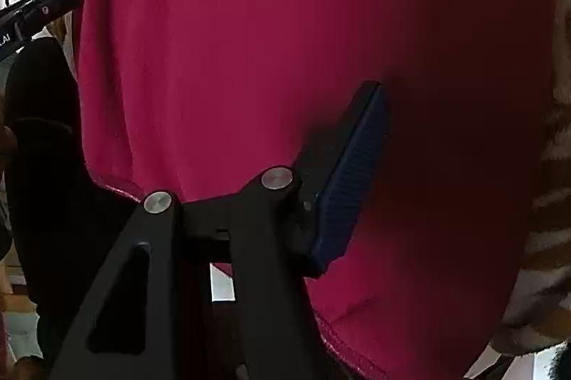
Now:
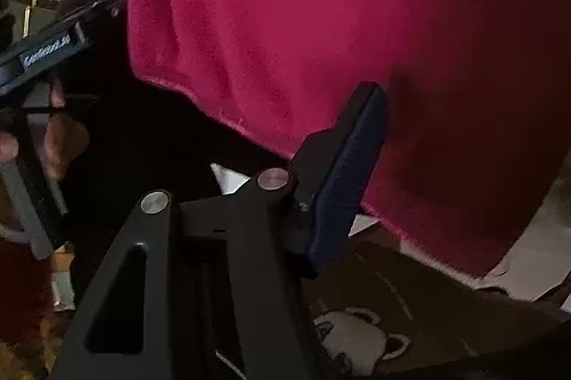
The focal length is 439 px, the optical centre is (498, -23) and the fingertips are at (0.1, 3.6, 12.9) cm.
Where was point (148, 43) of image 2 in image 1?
[104, 153]
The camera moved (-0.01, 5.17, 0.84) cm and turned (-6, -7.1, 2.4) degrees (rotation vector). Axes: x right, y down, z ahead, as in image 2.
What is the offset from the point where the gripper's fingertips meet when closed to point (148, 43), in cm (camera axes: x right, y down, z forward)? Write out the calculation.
In image 1: (104, 153)
Lens distortion: too large to triangulate
Estimated depth ≈ 19.0 cm
Right of the camera ≈ -20.0 cm
Down from the camera ≈ 3.8 cm
From the fingertips = (right, down, depth) − fingertips = (-20.0, 3.8, 19.0) − (0.1, 3.6, 12.9) = (-20.1, 0.2, 6.1) cm
Between the fingers? no
